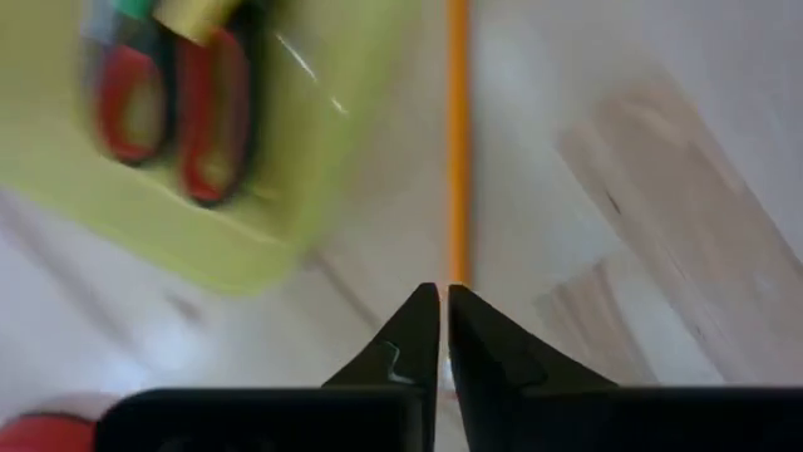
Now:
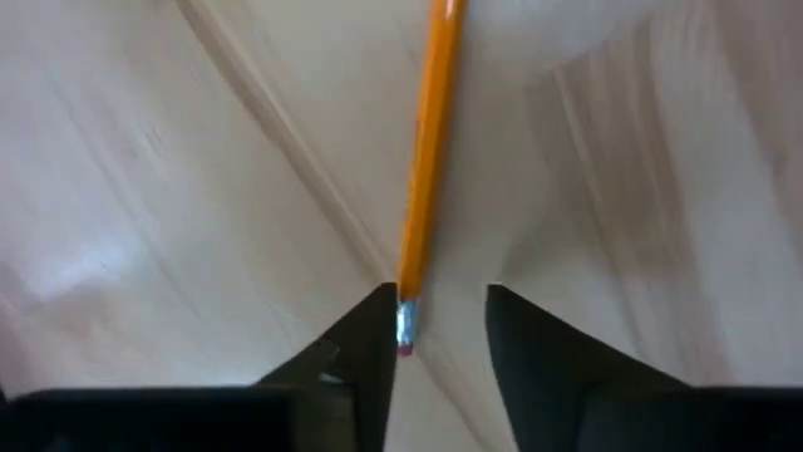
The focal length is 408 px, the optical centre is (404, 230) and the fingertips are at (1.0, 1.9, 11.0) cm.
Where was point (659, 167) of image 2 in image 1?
[627, 341]
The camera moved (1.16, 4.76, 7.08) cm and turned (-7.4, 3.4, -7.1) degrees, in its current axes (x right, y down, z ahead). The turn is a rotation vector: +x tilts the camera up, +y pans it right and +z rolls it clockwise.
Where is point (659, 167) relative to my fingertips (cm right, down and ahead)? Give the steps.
Match in image 1: (627, 341)
Lens distortion: small
With the camera's turn undone = (627, 341) rotated by (7.4, -3.4, 7.1) degrees = (579, 307)
Disparity in y = 307 − 167 = 140 px
Pixels from centre = 307 − 230 = 77 px
Depth = (focal length × move down − pixels from centre × move ahead) ÷ disparity = (408 × 4.76 − 77 × 7.08) ÷ 140 = (1942.08 − 545.16) ÷ 140 = 1396.92 ÷ 140 = 10.0 cm
Right of the camera = (x − centre x) × depth ÷ focal length = (659 − 404) × 10.0 ÷ 408 = 6.2 cm
Down from the camera = (y − centre y) × depth ÷ focal length = (167 − 230) × 10.0 ÷ 408 = -1.5 cm
From the fingertips = (right, down, depth) − fingertips = (6.2, -1.5, 10.0) − (1.0, 1.9, 11.0) = (5.2, -3.4, -1.0) cm
Is that point where the fingertips would close? no
